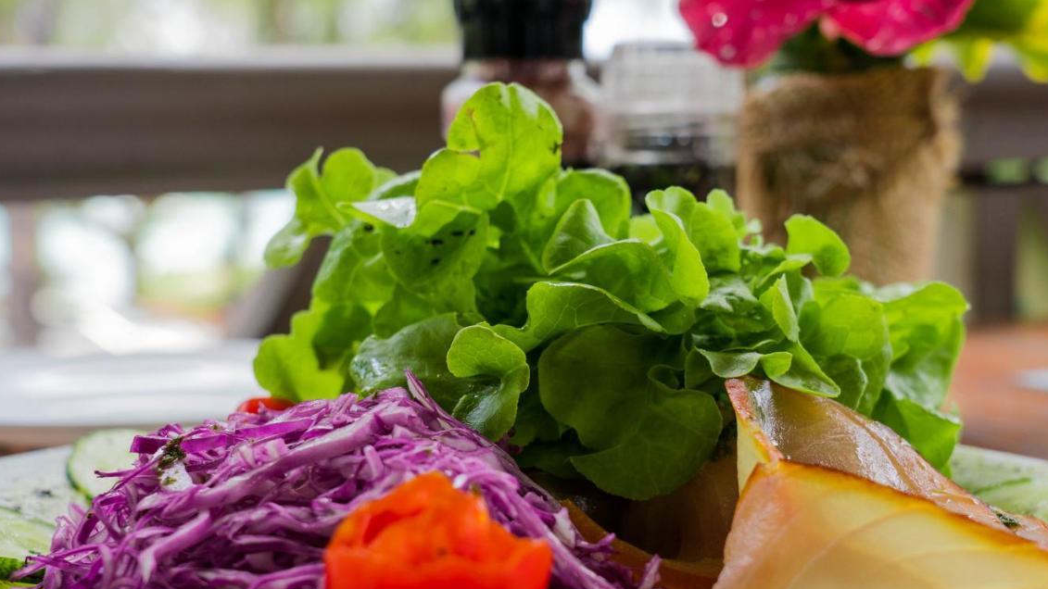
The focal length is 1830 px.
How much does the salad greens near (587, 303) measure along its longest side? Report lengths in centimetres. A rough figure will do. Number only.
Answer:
17
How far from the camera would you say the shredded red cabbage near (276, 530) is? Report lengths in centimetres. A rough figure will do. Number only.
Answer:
39
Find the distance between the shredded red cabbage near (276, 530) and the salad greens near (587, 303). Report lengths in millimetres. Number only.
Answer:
92
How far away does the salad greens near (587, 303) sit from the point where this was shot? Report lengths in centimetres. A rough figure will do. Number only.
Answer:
43
